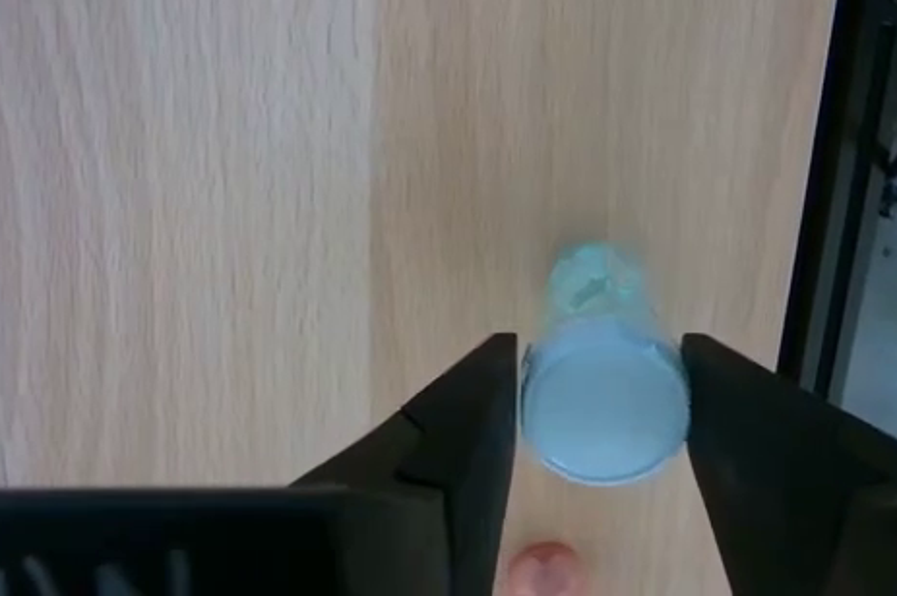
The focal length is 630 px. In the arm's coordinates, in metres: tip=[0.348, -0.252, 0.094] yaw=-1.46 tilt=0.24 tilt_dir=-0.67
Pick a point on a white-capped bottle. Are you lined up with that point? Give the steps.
White-capped bottle: at (601, 407)
Going straight down, the gripper lands at: (600, 362)
Offset right in the image ≈ -0.003 m
Offset up in the image ≈ -0.002 m
Image right, in the arm's axes = (cos(yaw), sin(yaw)) = (cos(-1.46), sin(-1.46)) = (0.111, -0.994)
Image up, in the arm's axes = (-sin(yaw), cos(yaw)) = (0.994, 0.111)
Move = offset right * image right + offset up * image up = -0.003 * (0.111, -0.994) + (-0.002) * (0.994, 0.111) = (-0.002, 0.003) m
Target = tip + move = (0.348, -0.252) + (-0.002, 0.003) = (0.346, -0.249) m
Length of the move = sqrt((-0.002)^2 + 0.003^2) = 0.004 m
Lined up (within 0.02 m)? 0.004 < 0.02, so yes
